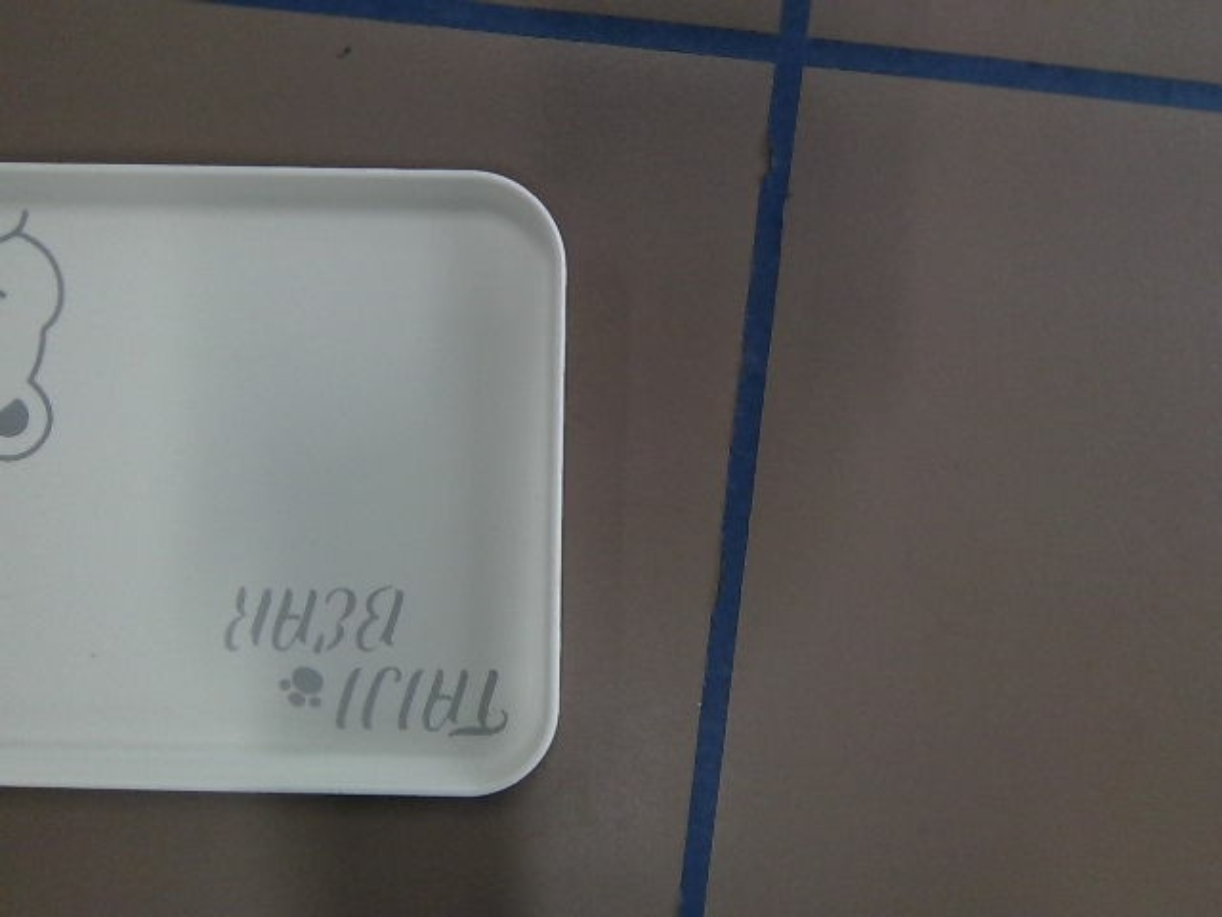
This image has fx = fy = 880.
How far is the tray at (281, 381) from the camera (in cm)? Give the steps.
Actual size ≈ 22.7 cm
Edges: (274, 790), (283, 169)
Apparent size = √((283 − 274)² + (790 − 169)²) = 621 px
Depth = focal length × actual size ÷ apparent size = 880 × 22.7 ÷ 621 = 32.2 cm
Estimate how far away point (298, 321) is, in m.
0.322
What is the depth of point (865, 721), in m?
0.335
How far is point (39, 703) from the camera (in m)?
0.329
